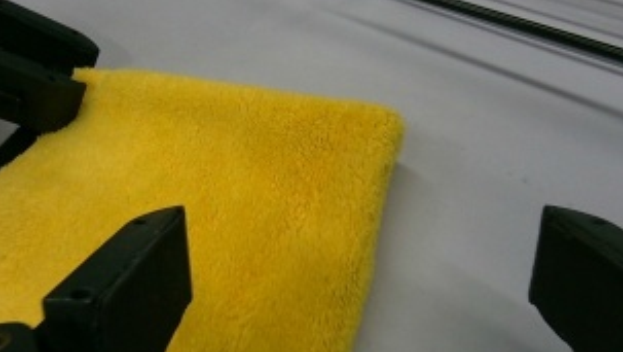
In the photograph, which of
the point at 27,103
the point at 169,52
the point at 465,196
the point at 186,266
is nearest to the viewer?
the point at 186,266

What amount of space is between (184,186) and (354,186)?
56mm

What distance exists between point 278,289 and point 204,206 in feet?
0.13

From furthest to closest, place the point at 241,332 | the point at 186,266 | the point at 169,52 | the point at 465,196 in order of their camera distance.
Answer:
the point at 169,52, the point at 465,196, the point at 241,332, the point at 186,266

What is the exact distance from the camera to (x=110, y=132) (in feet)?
0.56

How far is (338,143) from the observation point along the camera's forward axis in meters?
0.15

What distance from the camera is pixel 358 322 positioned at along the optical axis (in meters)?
0.12

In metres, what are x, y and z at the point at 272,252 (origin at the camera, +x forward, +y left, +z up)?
(0.133, 0.012, -0.023)

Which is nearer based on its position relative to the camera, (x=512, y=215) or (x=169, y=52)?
(x=512, y=215)

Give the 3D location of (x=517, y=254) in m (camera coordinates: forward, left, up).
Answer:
(0.128, -0.060, -0.023)

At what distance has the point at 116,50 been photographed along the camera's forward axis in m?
0.22

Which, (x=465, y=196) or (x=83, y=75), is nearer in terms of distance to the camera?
(x=465, y=196)

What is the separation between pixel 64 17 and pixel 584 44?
0.831ft

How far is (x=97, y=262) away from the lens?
0.07 m

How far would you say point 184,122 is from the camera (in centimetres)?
16.5

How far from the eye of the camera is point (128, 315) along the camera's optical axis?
0.07 meters

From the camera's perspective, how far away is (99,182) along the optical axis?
0.518 feet

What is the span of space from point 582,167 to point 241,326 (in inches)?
4.58

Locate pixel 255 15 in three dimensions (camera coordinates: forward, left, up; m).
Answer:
(0.219, 0.026, 0.077)

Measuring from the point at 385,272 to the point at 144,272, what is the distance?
0.257 feet

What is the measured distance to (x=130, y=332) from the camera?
0.221 ft

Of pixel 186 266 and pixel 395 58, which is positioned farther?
pixel 395 58

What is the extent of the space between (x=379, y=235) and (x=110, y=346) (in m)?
0.09
